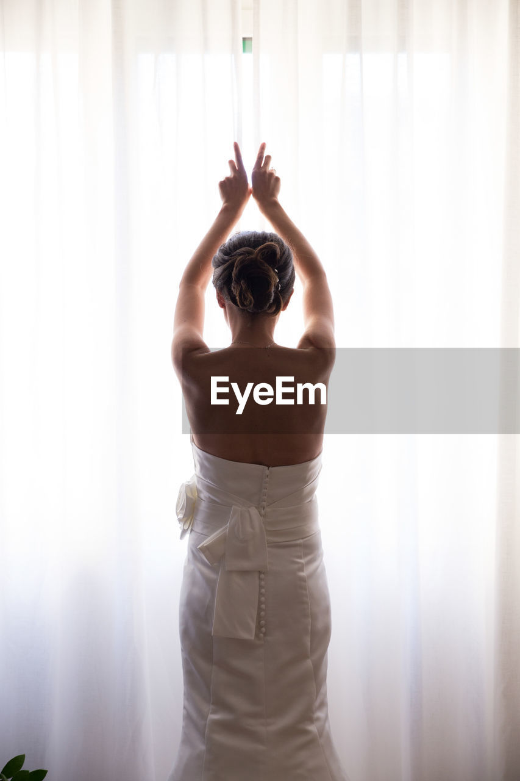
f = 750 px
(1) What is the true length of the dress bow @ [236, 572], not its size in pixels, in m? No need to be exact. Leave out the unit.
Solution: 0.3
(2) Could a parallel gripper set to 0.08 metres close around the dress bow @ [236, 572]?
Solution: no
